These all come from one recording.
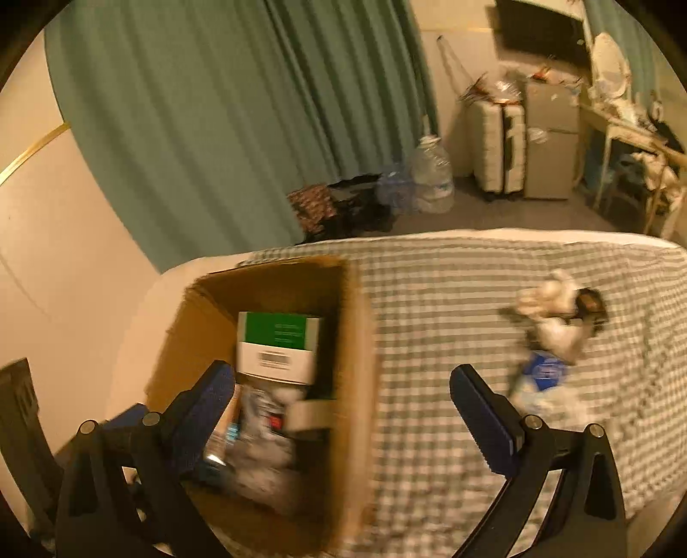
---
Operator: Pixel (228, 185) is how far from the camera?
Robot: 90.2 cm.
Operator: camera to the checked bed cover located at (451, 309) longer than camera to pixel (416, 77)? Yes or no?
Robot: No.
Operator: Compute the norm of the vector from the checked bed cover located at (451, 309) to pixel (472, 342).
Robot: 5.6 cm.
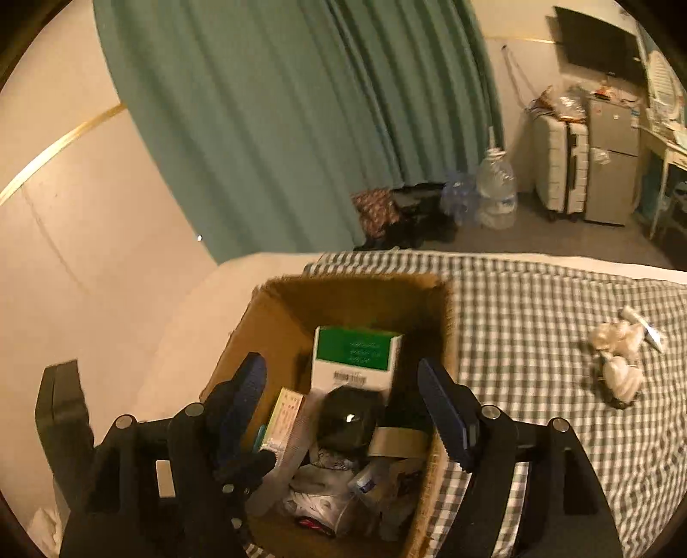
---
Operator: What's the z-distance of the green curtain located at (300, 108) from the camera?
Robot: 94.8 cm.
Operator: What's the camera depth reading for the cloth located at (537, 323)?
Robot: 29.0 cm.
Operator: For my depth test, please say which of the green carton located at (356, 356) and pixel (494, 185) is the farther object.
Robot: Pixel (494, 185).
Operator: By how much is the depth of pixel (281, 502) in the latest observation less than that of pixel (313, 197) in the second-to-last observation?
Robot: 137.2 cm.
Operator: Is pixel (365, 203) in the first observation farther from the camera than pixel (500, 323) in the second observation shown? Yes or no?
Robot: Yes.
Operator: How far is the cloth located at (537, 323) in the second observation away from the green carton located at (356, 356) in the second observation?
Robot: 25.6 cm.
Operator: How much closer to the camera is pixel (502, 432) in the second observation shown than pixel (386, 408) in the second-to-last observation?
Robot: 22.0 cm.
